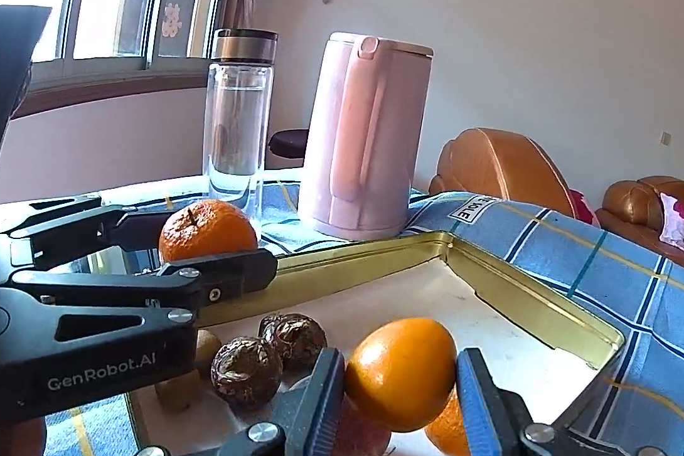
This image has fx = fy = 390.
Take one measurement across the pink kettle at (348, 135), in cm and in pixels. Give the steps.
True size ≈ 12.4 cm
Edge pixels: (309, 129), (417, 147)
Size in pixels = √((417 − 309)² + (147 − 129)²) = 109 px
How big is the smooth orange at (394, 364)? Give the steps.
True size ≈ 3.3 cm
Edge pixels: (360, 343), (448, 397)
Size in pixels = √((448 − 360)² + (397 − 343)²) = 103 px
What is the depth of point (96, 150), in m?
1.06
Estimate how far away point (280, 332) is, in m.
0.21
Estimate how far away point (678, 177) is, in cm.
231.0
